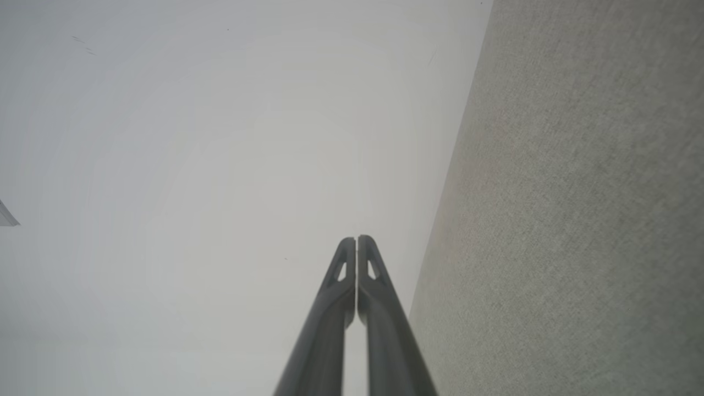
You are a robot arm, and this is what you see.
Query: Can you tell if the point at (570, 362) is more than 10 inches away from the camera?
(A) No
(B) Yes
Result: (A)
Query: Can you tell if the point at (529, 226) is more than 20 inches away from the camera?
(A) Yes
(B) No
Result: (B)
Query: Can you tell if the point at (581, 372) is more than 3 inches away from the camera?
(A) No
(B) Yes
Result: (B)
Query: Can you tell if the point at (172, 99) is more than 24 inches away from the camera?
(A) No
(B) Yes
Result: (A)
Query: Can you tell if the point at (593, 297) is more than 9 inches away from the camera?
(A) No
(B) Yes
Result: (A)
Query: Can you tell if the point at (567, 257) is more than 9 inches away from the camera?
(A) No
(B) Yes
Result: (A)
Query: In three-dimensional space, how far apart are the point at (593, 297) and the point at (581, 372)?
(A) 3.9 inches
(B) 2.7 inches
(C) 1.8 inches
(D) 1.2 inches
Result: (C)
